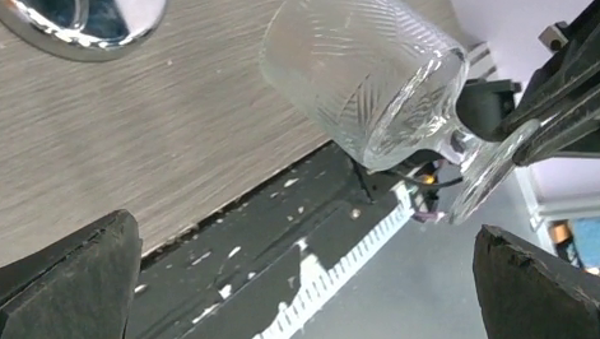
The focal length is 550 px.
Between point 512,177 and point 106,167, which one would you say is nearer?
point 106,167

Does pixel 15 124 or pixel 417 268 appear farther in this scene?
pixel 417 268

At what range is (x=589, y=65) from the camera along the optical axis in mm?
216

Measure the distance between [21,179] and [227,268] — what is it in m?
0.176

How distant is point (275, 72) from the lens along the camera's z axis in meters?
0.245

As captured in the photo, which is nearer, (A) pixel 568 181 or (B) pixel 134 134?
(B) pixel 134 134

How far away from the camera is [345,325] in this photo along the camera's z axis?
552mm

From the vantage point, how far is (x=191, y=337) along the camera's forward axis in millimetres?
434

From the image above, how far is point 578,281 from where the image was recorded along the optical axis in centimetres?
9.7

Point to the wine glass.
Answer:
[358,66]

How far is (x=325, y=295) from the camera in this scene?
53.9 centimetres

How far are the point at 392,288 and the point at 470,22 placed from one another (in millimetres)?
461

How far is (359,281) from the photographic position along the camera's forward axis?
0.576 m

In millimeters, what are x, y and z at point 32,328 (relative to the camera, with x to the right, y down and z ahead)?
(-44, 26, 91)

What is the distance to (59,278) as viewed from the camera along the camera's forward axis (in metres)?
0.101

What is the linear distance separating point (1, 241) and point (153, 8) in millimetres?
205

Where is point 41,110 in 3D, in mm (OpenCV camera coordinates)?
(-178, -41, 384)

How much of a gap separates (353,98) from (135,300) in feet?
0.867
